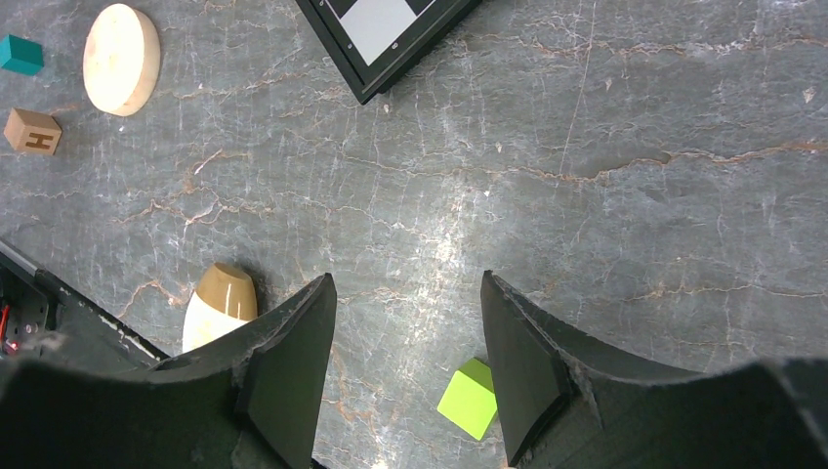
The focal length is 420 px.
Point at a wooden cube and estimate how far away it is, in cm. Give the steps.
Location: (31, 131)
Edges: (28, 151), (37, 112)
Size in the image = √((37 − 28)² + (151 − 112)²) = 40 px
Actual size ≈ 3.8 cm
Depth = focal length × actual size ÷ size in the image = 420 × 3.8 ÷ 40 = 39.9 cm
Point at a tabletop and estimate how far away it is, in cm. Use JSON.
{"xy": [605, 195], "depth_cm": 19.5}
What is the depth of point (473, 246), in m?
0.224
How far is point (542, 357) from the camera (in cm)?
8.0
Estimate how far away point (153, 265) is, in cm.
34.5
